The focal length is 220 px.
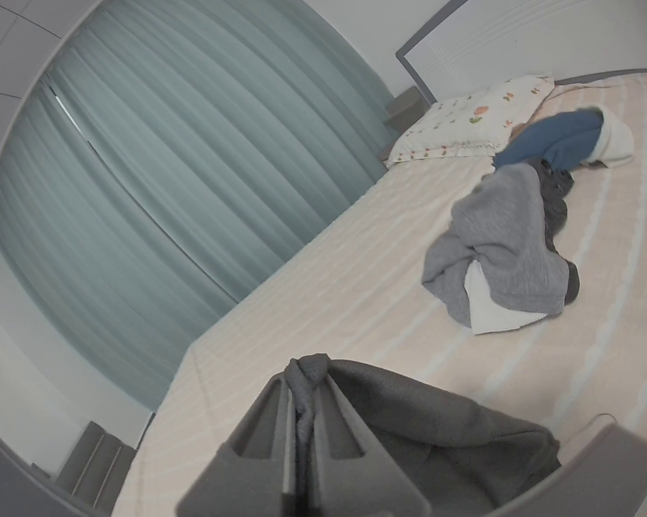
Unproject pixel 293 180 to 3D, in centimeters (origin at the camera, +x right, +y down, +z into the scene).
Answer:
(-17.4, -46.5, 129.6)

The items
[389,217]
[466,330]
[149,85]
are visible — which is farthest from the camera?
[149,85]

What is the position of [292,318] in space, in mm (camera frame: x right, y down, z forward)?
(-85, 170, 619)

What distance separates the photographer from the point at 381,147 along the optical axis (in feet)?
4.642

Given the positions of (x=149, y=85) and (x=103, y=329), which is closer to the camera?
(x=149, y=85)

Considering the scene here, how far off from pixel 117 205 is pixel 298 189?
3.971 ft

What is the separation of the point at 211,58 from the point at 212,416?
5.719 ft

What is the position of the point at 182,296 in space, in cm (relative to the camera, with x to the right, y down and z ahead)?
(-95.4, 26.8, 133.9)

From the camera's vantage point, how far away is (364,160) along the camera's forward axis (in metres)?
1.359

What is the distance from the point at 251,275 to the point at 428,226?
3.784ft

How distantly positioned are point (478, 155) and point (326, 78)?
1.116 m

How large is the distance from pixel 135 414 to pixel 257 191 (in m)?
2.337

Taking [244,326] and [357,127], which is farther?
[357,127]

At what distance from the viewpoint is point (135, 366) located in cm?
142.3

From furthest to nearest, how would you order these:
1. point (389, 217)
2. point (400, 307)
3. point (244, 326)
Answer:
point (244, 326)
point (389, 217)
point (400, 307)

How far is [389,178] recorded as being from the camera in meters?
0.969

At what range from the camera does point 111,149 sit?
96.2 cm

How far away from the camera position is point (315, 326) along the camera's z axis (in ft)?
1.693

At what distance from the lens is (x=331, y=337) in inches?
17.61

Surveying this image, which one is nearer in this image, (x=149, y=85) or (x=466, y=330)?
(x=466, y=330)

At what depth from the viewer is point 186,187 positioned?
45.72 inches

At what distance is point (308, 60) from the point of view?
3.667 feet

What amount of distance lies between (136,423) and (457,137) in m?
2.976
